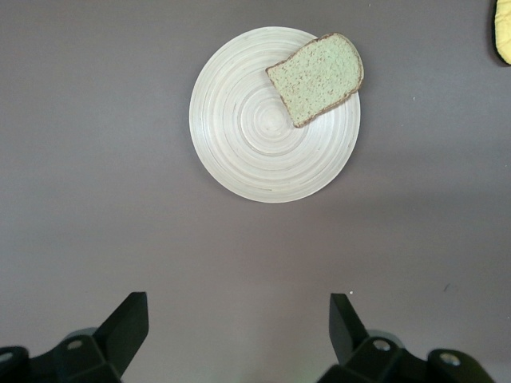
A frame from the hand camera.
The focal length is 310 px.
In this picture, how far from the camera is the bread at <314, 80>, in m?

It's 0.516m away.

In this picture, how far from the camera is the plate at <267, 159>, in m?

It's 0.583m away.

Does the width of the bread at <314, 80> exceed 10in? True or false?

False

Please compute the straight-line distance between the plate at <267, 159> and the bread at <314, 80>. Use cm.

Estimated: 16.3cm.

